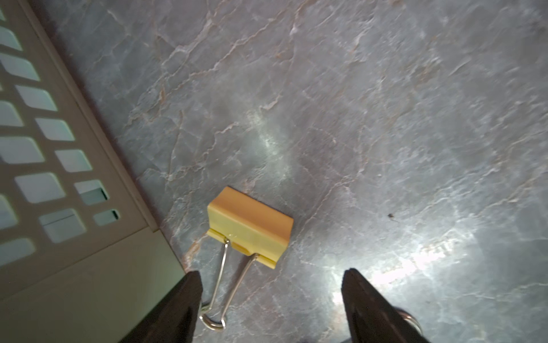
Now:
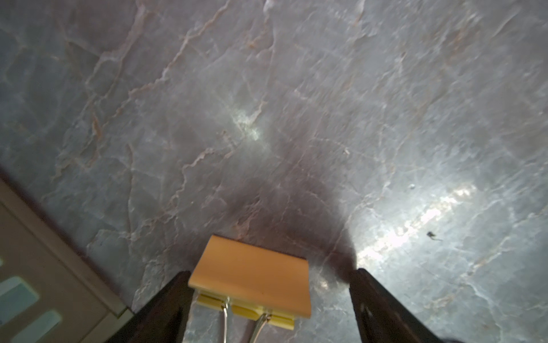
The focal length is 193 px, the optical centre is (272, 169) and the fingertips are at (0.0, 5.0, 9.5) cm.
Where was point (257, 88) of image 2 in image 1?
[277, 85]
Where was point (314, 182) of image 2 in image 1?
[307, 159]
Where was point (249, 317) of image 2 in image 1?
[243, 252]
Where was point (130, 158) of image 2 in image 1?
[180, 120]
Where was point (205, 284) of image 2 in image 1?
[218, 210]
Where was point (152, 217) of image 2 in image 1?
[187, 165]
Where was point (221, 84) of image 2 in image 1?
[252, 79]
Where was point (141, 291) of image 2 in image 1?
[167, 221]
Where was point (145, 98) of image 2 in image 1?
[199, 80]
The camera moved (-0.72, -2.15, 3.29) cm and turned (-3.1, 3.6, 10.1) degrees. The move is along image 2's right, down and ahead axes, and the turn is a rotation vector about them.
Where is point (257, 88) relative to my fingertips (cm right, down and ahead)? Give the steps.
Same point in image 1: (277, 85)
Lens distortion: small, but non-square pixels can throw off triangulation
Depth ≈ 8.6 cm
Right of the camera ≈ -0.6 cm
Down from the camera ≈ -3.4 cm
Offset = (right, down, depth) - fingertips = (-0.6, -3.4, 8.6) - (0.0, 5.0, 9.5) = (-0.6, -8.4, -0.9) cm
If I closed now, would that point be between the fingertips? no
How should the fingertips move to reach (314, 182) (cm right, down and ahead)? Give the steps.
Same point in image 1: (307, 159)
Lens distortion: small
Without the rotation = (307, 159) rotated by (3.1, -3.6, -10.1) degrees = (292, 144)
Disparity in y = 144 - 182 = -38 px
Pixels from centre = 144 - 169 = -25 px
Depth = (focal length × move down - pixels from centre × move ahead) / disparity = (193 × (-2.15) - (-25) × 3.29) / (-38) = (-414.95 - (-82.25)) / (-38) = -332.7 / (-38) = 8.8 cm
Right of the camera = (x - centre x) × depth / focal length = (314 - 272) × 8.8 / 193 = 1.9 cm
Down from the camera = (y - centre y) × depth / focal length = (182 - 169) × 8.8 / 193 = 0.6 cm
Offset = (right, down, depth) - fingertips = (1.9, 0.6, 8.8) - (0.0, 5.0, 9.5) = (1.9, -4.4, -0.7) cm
If I closed now, would that point be between the fingertips? no
